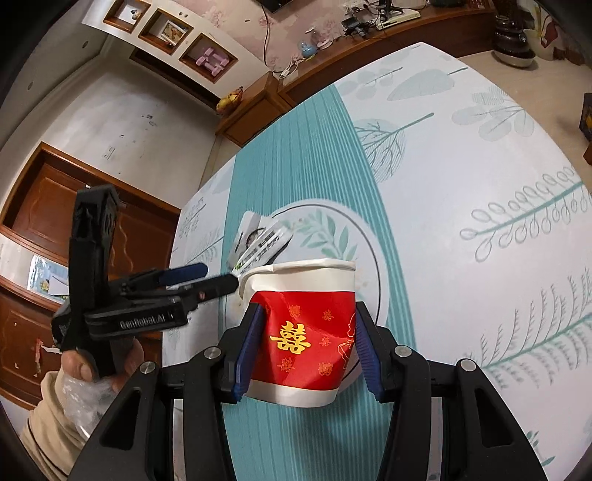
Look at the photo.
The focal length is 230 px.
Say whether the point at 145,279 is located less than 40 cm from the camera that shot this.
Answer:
yes
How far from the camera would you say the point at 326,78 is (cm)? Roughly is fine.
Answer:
122 cm
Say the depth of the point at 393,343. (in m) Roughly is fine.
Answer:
0.09 m
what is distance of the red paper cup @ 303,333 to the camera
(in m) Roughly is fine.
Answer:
0.12 m
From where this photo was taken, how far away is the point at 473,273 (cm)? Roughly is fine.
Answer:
12 cm
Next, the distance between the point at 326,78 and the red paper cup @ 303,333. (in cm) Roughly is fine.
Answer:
164 cm
